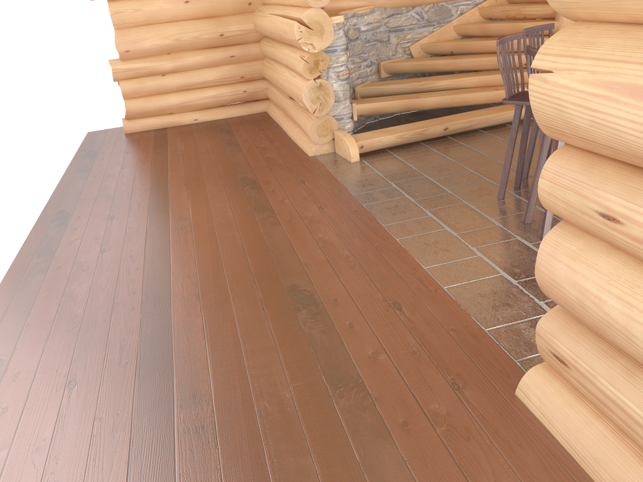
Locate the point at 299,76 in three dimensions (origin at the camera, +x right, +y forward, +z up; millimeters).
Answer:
(-268, 6687, 1972)

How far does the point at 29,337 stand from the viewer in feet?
11.8

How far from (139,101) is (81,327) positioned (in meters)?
6.00

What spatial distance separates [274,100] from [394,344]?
640 cm

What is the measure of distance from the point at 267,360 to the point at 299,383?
28cm

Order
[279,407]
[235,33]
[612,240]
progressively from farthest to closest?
[235,33], [279,407], [612,240]

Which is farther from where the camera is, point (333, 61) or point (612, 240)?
point (333, 61)

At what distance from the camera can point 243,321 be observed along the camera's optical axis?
3492 millimetres

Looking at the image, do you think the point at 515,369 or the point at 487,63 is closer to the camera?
the point at 515,369

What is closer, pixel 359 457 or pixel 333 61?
pixel 359 457

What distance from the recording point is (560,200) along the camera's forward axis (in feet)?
7.10

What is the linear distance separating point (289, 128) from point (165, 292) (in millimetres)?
4215

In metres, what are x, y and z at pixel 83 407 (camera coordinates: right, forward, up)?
(-1.24, 2.91, -0.87)

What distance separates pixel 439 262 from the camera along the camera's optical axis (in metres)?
3.91

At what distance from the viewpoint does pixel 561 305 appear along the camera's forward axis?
7.63ft

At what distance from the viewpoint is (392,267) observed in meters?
3.93

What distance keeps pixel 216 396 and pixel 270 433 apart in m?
0.42

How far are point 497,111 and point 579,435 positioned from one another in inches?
207

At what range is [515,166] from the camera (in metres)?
5.55

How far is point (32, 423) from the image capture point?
9.31 ft

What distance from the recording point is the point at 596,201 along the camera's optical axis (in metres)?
1.97

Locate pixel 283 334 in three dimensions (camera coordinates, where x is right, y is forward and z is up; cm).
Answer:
(-23, 331, -56)

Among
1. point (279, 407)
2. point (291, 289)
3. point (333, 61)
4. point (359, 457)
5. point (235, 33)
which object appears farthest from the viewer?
point (235, 33)
